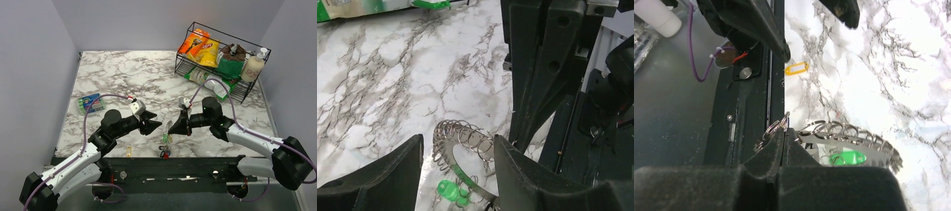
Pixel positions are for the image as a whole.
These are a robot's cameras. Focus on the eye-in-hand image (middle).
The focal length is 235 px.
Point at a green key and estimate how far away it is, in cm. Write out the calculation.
Location: (448, 190)
Opposite edges: (438, 183), (469, 202)
Apparent span = √((469 - 438)² + (202 - 183)²) = 36 px
True span ≈ 5.0 cm
Distance from the camera = focal length · true span / apparent span = 235 · 5.0 / 36 = 32.6 cm
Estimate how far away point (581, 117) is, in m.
0.45
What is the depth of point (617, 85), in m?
0.42
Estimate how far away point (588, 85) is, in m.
0.51
